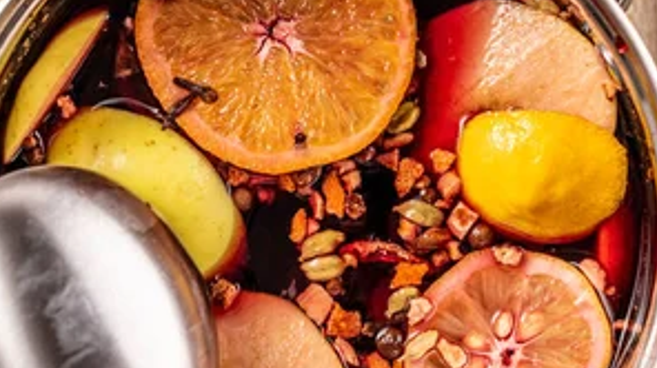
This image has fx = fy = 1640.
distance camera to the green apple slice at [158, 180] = 0.435 m
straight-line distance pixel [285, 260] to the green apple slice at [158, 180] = 0.042 m
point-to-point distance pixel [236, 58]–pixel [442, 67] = 0.056 m
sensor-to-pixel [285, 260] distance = 0.450 m
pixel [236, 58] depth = 0.443 m
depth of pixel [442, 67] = 0.448 m
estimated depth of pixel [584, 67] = 0.449 m
